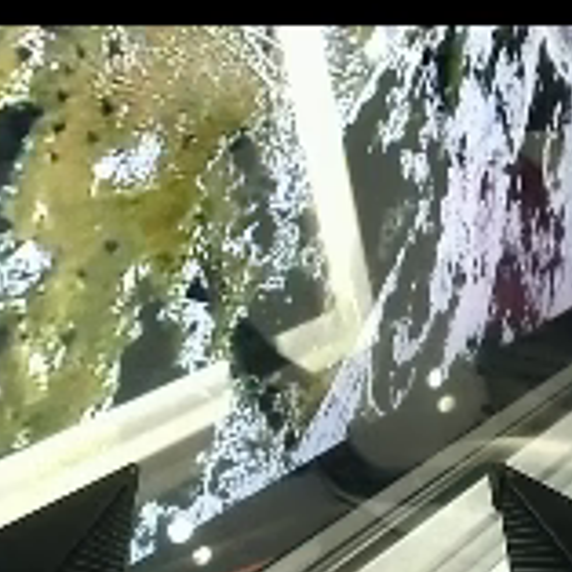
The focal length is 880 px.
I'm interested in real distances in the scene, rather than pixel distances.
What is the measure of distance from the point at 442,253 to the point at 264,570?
0.549ft

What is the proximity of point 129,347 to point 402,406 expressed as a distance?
151 mm

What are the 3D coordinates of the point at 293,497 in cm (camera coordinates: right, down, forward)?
(0.3, 9.3, 37.9)

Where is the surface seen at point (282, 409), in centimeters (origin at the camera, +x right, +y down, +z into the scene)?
(-0.2, 5.3, 37.0)

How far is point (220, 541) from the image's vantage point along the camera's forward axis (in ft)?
1.18

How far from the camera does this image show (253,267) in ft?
1.14

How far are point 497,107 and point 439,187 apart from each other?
51mm

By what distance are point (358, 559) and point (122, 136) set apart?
0.22 m

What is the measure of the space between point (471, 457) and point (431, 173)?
0.15 m

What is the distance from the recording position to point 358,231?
1.249 feet

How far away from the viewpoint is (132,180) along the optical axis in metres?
0.31

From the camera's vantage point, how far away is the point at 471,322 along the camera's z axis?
0.44 meters

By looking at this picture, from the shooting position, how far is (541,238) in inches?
18.04

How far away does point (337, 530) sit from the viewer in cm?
39.0

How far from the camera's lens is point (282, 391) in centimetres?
36.9

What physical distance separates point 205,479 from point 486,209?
0.625 ft

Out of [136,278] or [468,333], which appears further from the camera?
[468,333]

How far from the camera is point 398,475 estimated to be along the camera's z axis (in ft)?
1.36

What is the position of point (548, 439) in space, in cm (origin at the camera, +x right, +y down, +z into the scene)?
(14.4, 8.4, 47.6)
